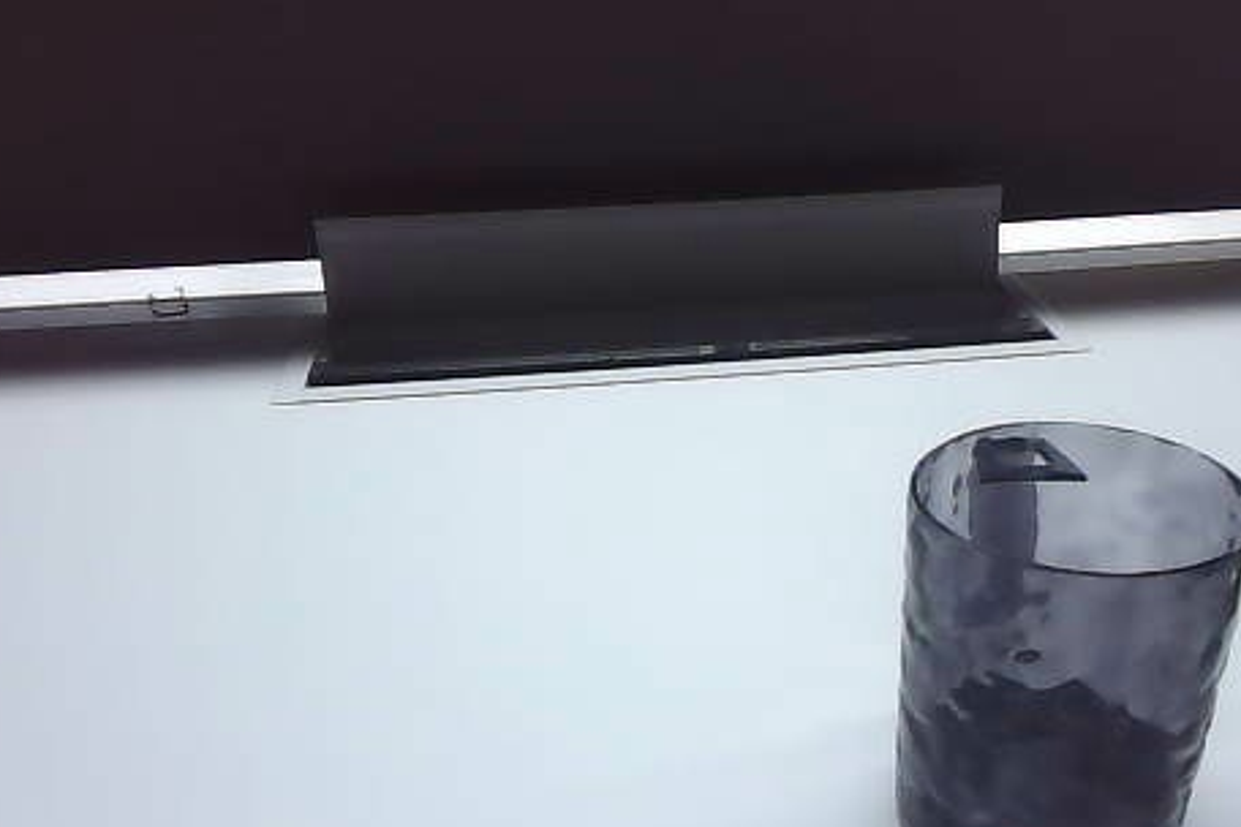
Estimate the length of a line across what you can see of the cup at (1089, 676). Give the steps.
Physical size ~ 7.3 cm
Opposite edges: (901, 629), (1215, 708)
Size in pixels = sqrt((1215 - 901)**2 + (708 - 629)**2) = 324 px
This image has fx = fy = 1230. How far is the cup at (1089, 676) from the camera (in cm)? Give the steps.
Distance = focal length * physical size / size in pixels = 1230 * 7.3 / 324 = 27.7 cm
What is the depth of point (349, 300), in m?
0.643
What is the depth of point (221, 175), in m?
0.631
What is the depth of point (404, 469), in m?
0.508
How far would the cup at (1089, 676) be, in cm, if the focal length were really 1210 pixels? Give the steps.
Distance = focal length * physical size / size in pixels = 1210 * 7.3 / 324 = 27.3 cm
